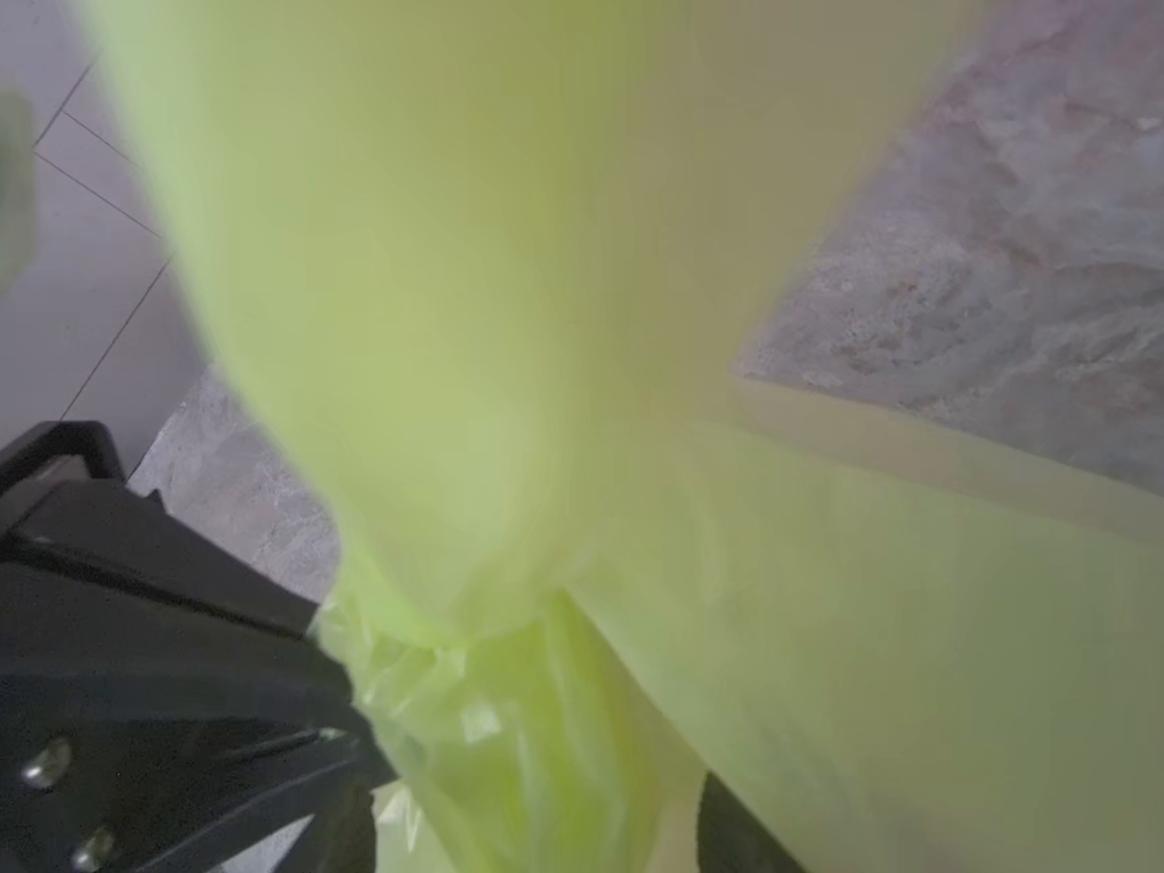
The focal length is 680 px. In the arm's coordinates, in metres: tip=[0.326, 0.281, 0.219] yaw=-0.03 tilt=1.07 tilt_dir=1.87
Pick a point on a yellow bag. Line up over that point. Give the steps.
Yellow bag: at (1134, 786)
Where the gripper would land: (604, 799)
Error right in the picture ~ 0.092 m
Error up in the picture ~ 0.007 m
Picture right, in the arm's axes = (cos(yaw), sin(yaw)) = (cos(-0.03), sin(-0.03)) = (1.000, -0.030)
Picture up, in the arm's axes = (-sin(yaw), cos(yaw)) = (0.030, 1.000)
Move = error right * picture right + error up * picture up = 0.092 * (1.000, -0.030) + 0.007 * (0.030, 1.000) = (0.092, 0.004) m
Goal = tip + move = (0.326, 0.281) + (0.092, 0.004) = (0.418, 0.285) m
Distance to move = sqrt(0.092**2 + 0.004**2) = 0.092 m
Lined up to begin with (within 0.02 m)? 0.092 >= 0.02, so no
